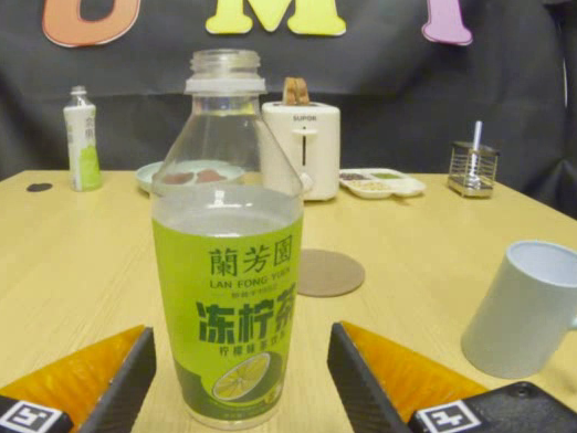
If the cup had to be moved to sit on the centre marker, should it go left or right? Left.
Reading the image from its top edge downward, does the cup come after the bottle at pixel (229, 187)? Yes.
After a horizontal flip of the picture, which one should I tell a viewer is the leftmost, the cup or the bottle at pixel (229, 187)? The cup.
